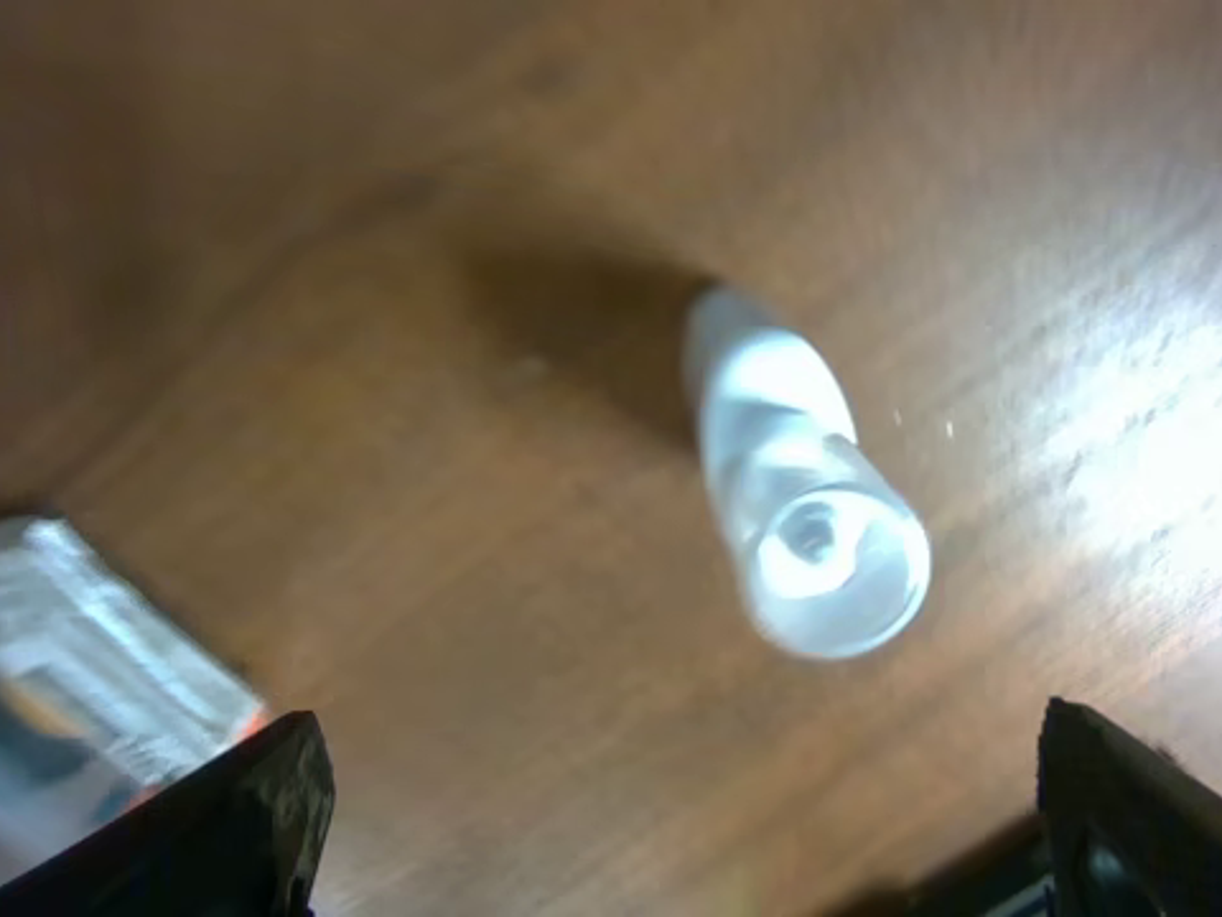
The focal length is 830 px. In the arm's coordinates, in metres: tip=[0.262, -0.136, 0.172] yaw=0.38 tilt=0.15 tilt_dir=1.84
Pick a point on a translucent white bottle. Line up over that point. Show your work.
Translucent white bottle: at (821, 526)
Spot straight below the gripper: (646, 411)
Offset right in the image ≈ 0.031 m
Offset up in the image ≈ 0.006 m, after correcting for the viewing angle (in raw pixels, the point is below the landing spot)
Image right, in the arm's axes = (cos(yaw), sin(yaw)) = (cos(0.38), sin(0.38)) = (0.929, 0.371)
Image up, in the arm's axes = (-sin(yaw), cos(yaw)) = (-0.371, 0.929)
Move = offset right × image right + offset up × image up = 0.031 × (0.929, 0.371) + 0.006 × (-0.371, 0.929) = (0.027, 0.017) m
Goal = tip + move = (0.262, -0.136) + (0.027, 0.017) = (0.289, -0.119) m
Distance to move = √(0.027² + 0.017²) = 0.032 m
Lined up to begin with (within 0.02 m)? 0.032 ≥ 0.02, so no
